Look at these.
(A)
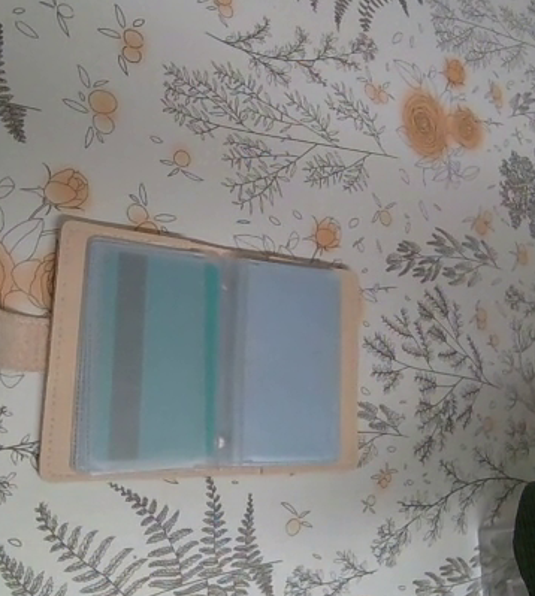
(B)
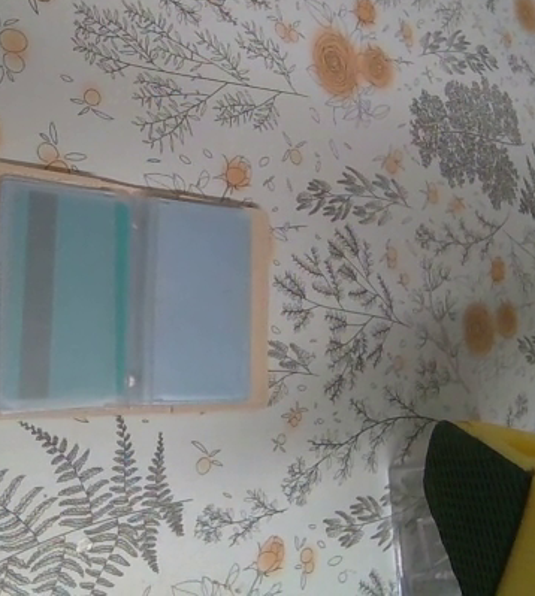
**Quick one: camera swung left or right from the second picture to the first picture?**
Left.

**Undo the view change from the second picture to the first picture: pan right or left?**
Right.

